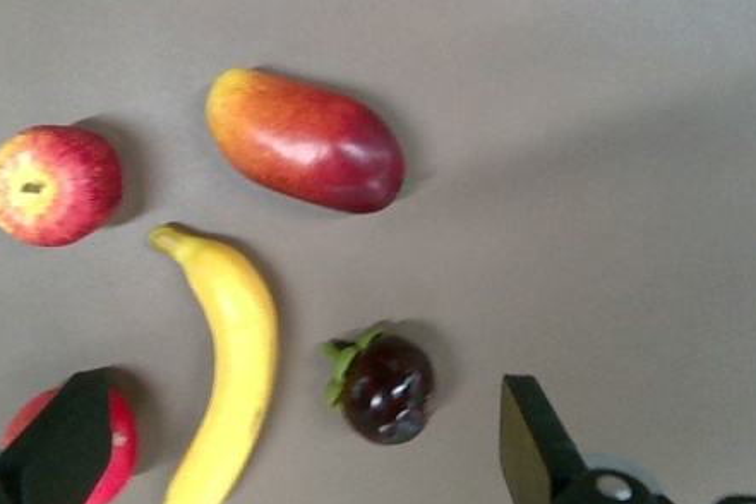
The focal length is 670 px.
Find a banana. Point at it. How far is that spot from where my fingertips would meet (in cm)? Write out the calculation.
Where the fingertips would meet: pixel (304, 409), depth ≈ 16.4 cm
Banana: pixel (223, 376), depth ≈ 39.3 cm
Ahead = object depth − fingertip depth = 39.3 − 16.4 = 22.9 cm
Right of the fingertips ≈ -6.3 cm
Down from the fingertips ≈ 6.7 cm
Distance = √(ahead² + right² + down²) = √(22.9² + (-6.3)² + 6.7²) = 24.7 cm
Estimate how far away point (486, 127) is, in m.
0.405
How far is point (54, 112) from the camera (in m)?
0.421
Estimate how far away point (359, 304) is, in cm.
42.0
